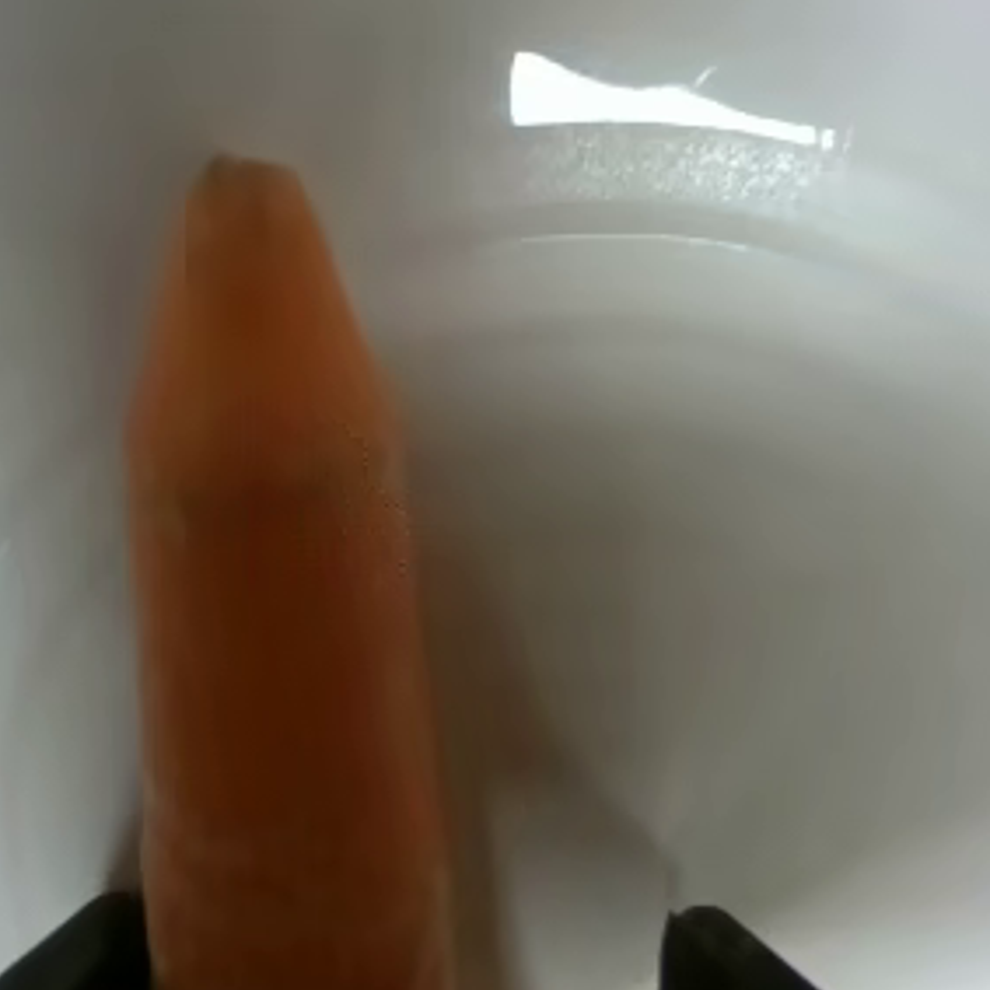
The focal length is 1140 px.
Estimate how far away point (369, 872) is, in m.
0.08
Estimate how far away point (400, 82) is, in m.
0.07
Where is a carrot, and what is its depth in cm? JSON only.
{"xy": [295, 858], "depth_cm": 7.8}
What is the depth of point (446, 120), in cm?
7.1
